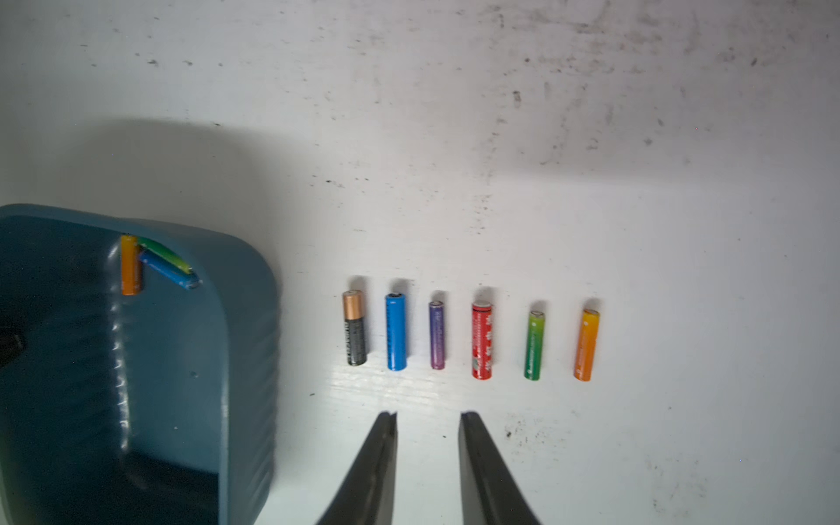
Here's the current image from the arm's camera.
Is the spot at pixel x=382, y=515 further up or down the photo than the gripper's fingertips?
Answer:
The spot at pixel x=382, y=515 is further down in the photo.
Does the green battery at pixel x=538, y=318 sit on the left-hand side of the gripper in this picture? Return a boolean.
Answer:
false
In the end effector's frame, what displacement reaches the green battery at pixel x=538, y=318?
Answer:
The fingertips will meet the green battery at pixel x=538, y=318 after a gripper-frame move of 74 mm to the right, 25 mm down and 90 mm forward.
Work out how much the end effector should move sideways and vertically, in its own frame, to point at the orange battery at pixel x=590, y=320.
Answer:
You'd move 105 mm to the right and 25 mm down.
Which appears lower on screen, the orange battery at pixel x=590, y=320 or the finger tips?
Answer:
The finger tips are lower in the photo.
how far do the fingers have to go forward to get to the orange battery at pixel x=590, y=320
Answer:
88 mm from the fingertips.
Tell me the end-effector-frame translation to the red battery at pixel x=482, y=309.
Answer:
The fingertips will meet the red battery at pixel x=482, y=309 after a gripper-frame move of 39 mm to the right, 21 mm down and 93 mm forward.
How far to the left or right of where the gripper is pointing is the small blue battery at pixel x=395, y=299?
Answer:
Approximately 17 mm to the left.
